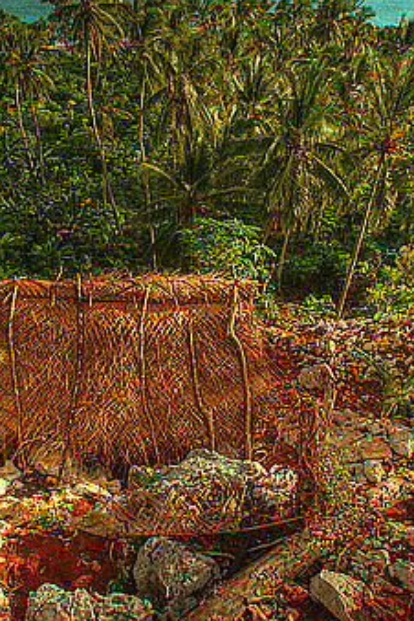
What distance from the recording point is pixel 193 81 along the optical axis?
2505 cm

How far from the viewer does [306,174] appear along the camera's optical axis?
19587 millimetres

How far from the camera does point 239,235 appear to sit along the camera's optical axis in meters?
14.1

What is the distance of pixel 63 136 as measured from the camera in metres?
41.6

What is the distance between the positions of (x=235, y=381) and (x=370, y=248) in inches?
789

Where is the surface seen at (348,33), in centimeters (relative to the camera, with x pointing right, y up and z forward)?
(1045, 2058, 4448)

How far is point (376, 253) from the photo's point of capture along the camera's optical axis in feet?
84.2

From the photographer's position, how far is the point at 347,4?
4866 centimetres

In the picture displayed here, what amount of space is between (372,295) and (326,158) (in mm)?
5361

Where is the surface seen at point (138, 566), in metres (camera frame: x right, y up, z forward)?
(-0.64, -2.35, 5.58)

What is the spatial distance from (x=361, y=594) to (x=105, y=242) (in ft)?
77.4

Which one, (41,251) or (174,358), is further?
(41,251)

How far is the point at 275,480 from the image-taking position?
21.1 ft

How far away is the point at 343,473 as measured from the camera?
6.44m

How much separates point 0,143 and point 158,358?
119 ft

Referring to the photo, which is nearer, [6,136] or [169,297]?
[169,297]

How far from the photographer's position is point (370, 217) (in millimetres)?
23256

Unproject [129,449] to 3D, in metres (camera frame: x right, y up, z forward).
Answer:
(-0.97, -1.70, 7.35)

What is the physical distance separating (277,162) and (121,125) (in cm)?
2614

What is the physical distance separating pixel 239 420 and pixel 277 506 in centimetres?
165

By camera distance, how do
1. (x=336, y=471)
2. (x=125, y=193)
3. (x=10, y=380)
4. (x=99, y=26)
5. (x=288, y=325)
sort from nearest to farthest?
(x=336, y=471) → (x=10, y=380) → (x=288, y=325) → (x=99, y=26) → (x=125, y=193)

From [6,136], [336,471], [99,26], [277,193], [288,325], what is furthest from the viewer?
[6,136]

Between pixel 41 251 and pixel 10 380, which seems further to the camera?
pixel 41 251
